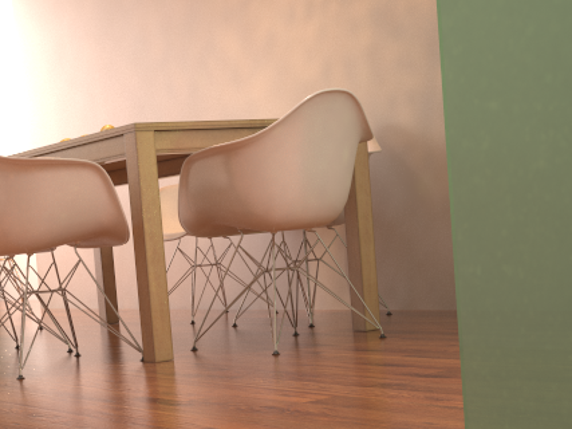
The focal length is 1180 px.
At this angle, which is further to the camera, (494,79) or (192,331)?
(192,331)

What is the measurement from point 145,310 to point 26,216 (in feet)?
1.69

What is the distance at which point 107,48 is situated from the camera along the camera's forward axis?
7.45 m

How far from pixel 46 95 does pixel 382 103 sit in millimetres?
3324

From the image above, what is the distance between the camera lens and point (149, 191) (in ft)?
13.1

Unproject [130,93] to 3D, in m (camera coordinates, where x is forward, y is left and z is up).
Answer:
(7.27, 0.95, 0.74)

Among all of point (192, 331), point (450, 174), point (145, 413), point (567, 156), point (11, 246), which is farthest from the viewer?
point (192, 331)

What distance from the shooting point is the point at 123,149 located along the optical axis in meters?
4.08

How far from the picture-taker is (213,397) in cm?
300

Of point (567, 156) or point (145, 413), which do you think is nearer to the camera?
point (567, 156)

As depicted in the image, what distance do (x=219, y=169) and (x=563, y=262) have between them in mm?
2637

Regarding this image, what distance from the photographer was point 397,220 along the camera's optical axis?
5.52 metres

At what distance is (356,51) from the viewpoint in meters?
5.68

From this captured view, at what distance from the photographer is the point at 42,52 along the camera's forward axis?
8.15 metres

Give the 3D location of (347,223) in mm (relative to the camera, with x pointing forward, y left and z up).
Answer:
(4615, -231, -37)

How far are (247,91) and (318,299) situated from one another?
119cm

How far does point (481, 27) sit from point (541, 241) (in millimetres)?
294

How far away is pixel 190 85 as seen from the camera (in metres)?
6.76

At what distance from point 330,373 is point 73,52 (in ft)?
16.3

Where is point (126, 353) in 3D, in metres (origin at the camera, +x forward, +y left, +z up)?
(4.41, 0.60, -0.52)

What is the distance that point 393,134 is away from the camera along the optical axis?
5.52m

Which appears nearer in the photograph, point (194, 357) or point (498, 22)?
point (498, 22)

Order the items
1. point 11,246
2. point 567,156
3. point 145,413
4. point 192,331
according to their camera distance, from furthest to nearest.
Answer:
point 192,331 → point 11,246 → point 145,413 → point 567,156
